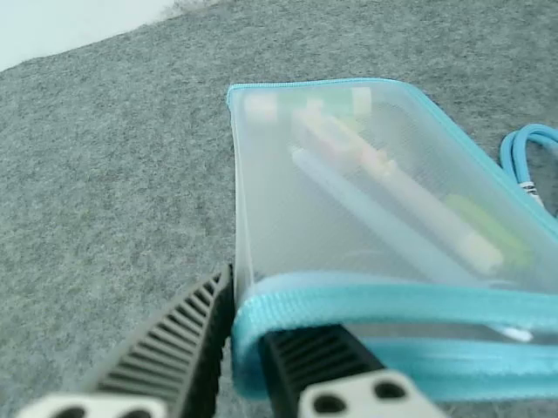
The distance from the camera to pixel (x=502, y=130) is 24.6cm.
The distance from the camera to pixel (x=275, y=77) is 30.2cm.
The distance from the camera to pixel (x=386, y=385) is 7.3cm.
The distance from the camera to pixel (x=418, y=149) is 23.7cm.
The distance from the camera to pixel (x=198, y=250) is 22.6cm.
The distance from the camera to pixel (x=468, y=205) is 21.0cm.
